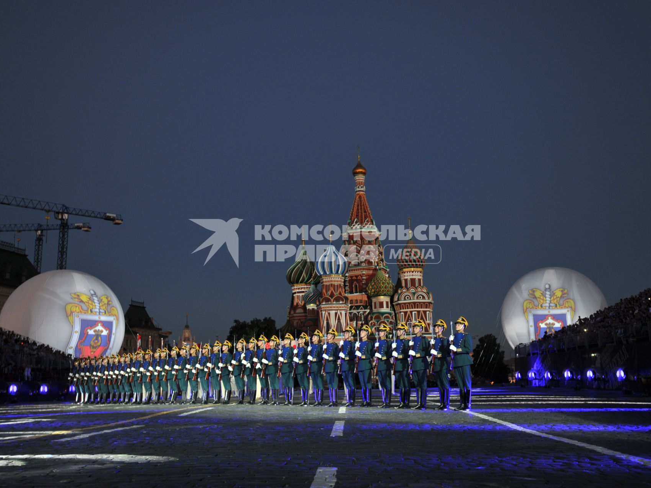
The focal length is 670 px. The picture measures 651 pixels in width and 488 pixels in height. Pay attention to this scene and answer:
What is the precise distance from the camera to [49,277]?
5013 centimetres

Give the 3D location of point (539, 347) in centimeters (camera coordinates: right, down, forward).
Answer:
(1259, 613, 3954)

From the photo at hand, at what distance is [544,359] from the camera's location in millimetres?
37726

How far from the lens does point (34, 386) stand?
34.9m

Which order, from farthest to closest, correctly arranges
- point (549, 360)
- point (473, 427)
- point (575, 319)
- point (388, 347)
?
point (575, 319) → point (549, 360) → point (388, 347) → point (473, 427)

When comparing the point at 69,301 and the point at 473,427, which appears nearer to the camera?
the point at 473,427

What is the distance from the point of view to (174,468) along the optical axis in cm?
676

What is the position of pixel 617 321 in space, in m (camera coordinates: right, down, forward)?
(12.81, 3.39, 29.39)

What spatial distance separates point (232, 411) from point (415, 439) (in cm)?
916

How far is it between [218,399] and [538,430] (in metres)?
16.6

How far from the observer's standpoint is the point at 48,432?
11.7m

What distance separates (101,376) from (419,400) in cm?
1777

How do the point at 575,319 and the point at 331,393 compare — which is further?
the point at 575,319

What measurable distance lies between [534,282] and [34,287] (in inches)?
1426

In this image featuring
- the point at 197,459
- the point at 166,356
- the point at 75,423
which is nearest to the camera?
the point at 197,459

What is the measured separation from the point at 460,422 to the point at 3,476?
7.95 metres

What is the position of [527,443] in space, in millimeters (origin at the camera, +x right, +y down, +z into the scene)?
(2514, 2486, 8344)

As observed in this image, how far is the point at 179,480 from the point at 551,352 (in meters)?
33.8

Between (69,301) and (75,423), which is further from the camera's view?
(69,301)

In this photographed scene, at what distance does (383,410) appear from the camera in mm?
16655

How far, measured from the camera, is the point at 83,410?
71.4 feet

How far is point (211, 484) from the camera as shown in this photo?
5801 millimetres

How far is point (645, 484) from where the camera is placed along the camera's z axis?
17.8ft
